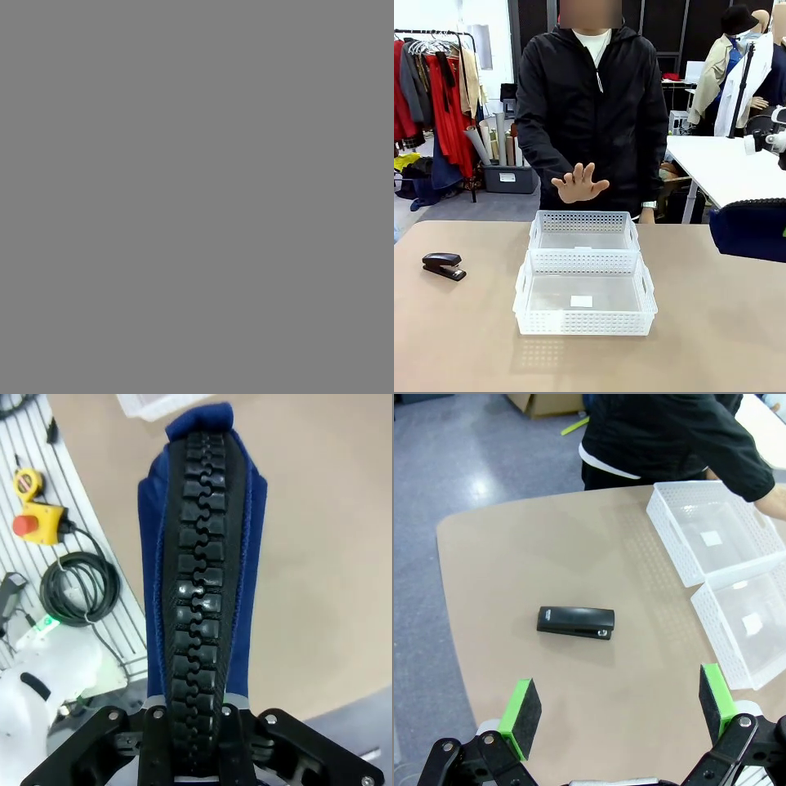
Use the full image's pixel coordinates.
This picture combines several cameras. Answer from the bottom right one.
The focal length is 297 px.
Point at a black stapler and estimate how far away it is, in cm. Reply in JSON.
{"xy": [575, 622], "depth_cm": 42.7}
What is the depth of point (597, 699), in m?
0.438
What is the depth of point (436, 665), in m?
1.187
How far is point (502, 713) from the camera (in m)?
0.395
